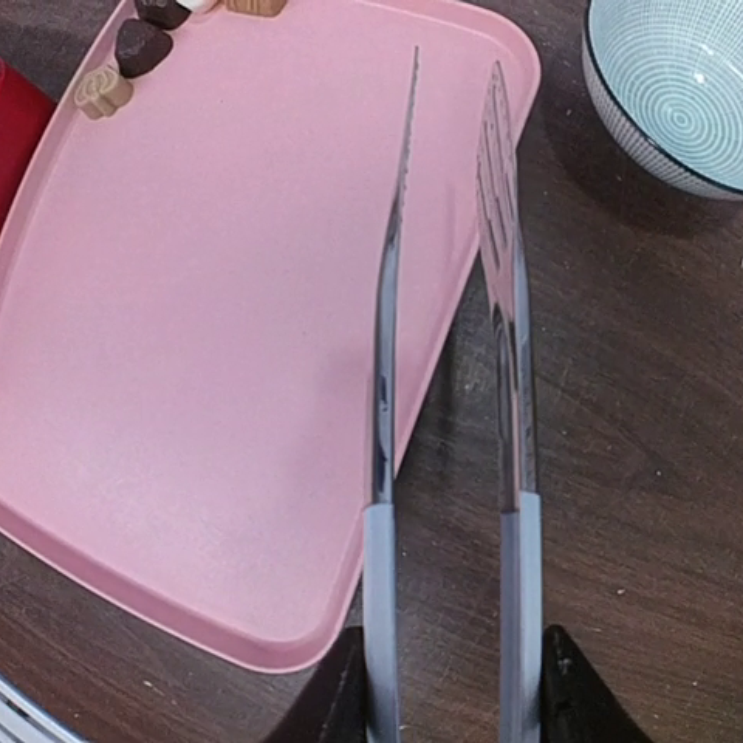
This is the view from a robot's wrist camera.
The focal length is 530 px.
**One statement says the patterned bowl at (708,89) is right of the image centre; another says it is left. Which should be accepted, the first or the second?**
The first.

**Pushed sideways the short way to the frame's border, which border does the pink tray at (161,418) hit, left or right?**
Left.

